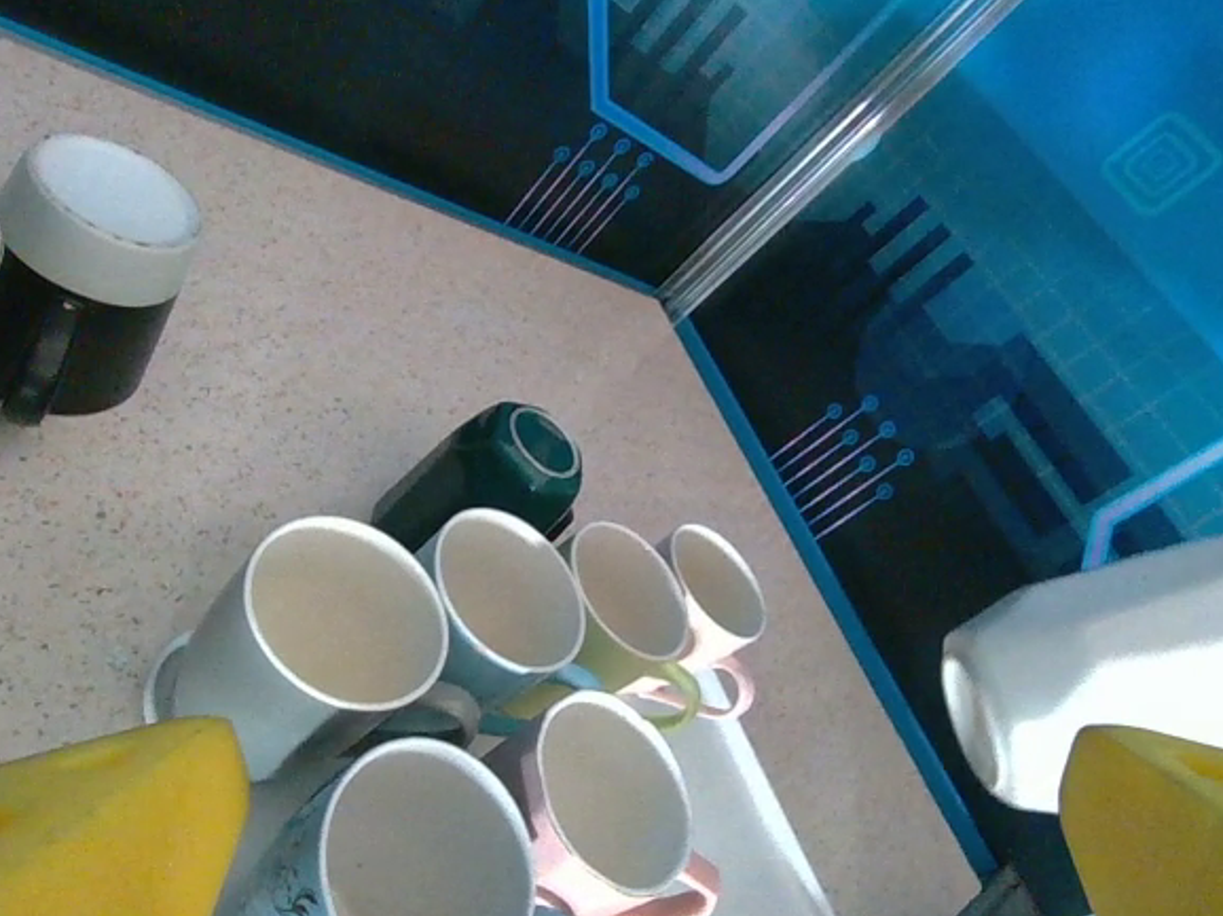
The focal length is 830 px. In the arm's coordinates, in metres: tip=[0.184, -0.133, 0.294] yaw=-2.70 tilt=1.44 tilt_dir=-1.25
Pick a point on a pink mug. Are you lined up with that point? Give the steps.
Pink mug: pixel (593, 781)
Spot straight below the gripper: below the image
Offset right in the image ~ 0.146 m
Offset up in the image ~ 0.147 m
Image right, in the arm's axes = (cos(yaw), sin(yaw)) = (cos(-2.70), sin(-2.70)) = (-0.904, -0.427)
Image up, in the arm's axes = (-sin(yaw), cos(yaw)) = (0.427, -0.904)
Move = offset right * image right + offset up * image up = 0.146 * (-0.904, -0.427) + 0.147 * (0.427, -0.904) = (-0.069, -0.195) m
Target = tip + move = (0.184, -0.133) + (-0.069, -0.195) = (0.115, -0.328) m
Distance to move = sqrt((-0.069)**2 + (-0.195)**2) = 0.207 m
Lined up (within 0.02 m)? 0.207 >= 0.02, so no
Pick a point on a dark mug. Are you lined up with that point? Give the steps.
Dark mug: pixel (508, 460)
Spot straight below the gripper: below the image
Offset right in the image ~ 0.060 m
Offset up in the image ~ 0.282 m
Image right, in the arm's axes = (cos(yaw), sin(yaw)) = (cos(-2.70), sin(-2.70)) = (-0.904, -0.427)
Image up, in the arm's axes = (-sin(yaw), cos(yaw)) = (0.427, -0.904)
Move = offset right * image right + offset up * image up = 0.060 * (-0.904, -0.427) + 0.282 * (0.427, -0.904) = (0.066, -0.281) m
Target = tip + move = (0.184, -0.133) + (0.066, -0.281) = (0.250, -0.414) m
Distance to move = sqrt(0.066**2 + (-0.281)**2) = 0.289 m
Lined up (within 0.02 m)? 0.289 >= 0.02, so no
